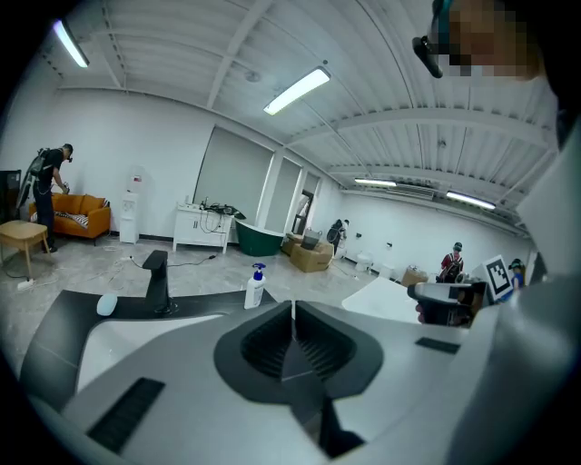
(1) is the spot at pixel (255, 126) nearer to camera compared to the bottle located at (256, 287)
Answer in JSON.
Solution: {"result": false}
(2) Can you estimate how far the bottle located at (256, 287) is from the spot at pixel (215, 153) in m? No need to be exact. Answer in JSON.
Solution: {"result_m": 3.2}
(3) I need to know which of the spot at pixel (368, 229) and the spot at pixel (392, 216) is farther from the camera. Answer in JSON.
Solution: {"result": "spot at pixel (368, 229)"}
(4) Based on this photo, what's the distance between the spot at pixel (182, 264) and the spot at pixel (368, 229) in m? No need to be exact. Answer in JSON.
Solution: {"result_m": 5.2}
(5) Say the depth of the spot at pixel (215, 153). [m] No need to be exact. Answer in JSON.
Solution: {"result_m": 2.5}
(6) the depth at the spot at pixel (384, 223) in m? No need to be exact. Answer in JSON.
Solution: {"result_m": 4.1}
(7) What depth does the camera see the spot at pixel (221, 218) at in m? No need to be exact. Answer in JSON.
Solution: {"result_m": 2.4}
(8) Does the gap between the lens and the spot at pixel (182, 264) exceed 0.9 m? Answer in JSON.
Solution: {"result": true}
